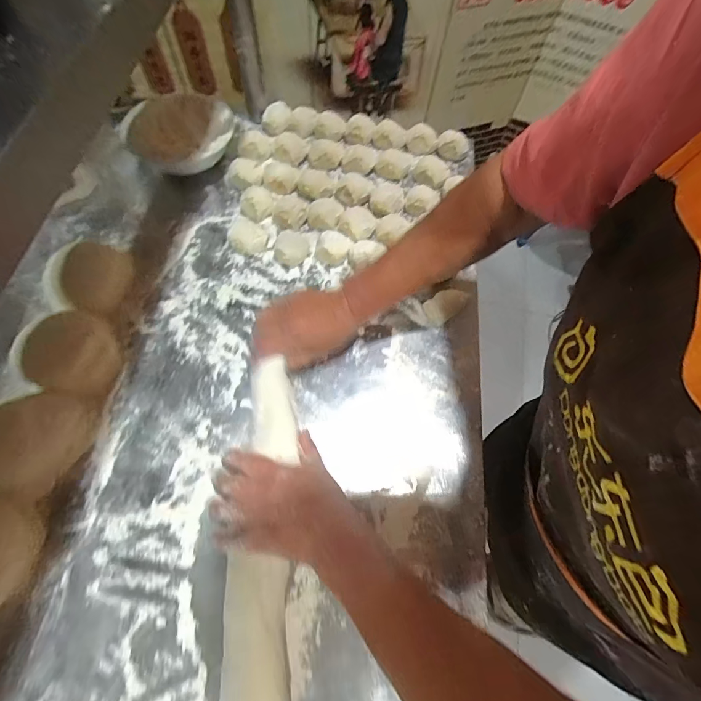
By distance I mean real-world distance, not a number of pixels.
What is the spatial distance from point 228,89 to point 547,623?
1.332 m

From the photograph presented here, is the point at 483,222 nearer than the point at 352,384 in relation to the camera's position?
Yes

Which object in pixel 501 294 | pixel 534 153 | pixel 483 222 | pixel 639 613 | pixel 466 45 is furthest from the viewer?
pixel 501 294

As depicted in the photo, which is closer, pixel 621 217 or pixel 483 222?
pixel 621 217

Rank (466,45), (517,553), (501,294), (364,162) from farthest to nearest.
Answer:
(501,294)
(466,45)
(364,162)
(517,553)

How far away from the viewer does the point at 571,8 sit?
0.965m

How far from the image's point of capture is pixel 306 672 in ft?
1.151

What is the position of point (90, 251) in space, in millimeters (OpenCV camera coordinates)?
(-316, -120, 461)

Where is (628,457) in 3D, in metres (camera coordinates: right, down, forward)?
(0.145, 0.056, 0.199)

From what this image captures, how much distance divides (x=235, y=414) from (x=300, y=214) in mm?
299

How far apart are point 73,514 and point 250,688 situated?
24.4 centimetres

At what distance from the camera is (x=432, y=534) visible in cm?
41.1

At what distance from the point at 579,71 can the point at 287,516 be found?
1.422m

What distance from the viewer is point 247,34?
1.034 meters

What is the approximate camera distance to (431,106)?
3.938 feet

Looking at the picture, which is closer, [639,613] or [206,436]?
[639,613]

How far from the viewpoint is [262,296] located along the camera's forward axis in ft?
1.707

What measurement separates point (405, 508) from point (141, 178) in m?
0.570

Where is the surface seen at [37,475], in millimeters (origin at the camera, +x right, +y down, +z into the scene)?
(-323, 129, 393)

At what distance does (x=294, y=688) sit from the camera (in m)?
0.344

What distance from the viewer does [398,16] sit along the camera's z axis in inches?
36.78

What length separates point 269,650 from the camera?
0.327m

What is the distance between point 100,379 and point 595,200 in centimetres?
51.4
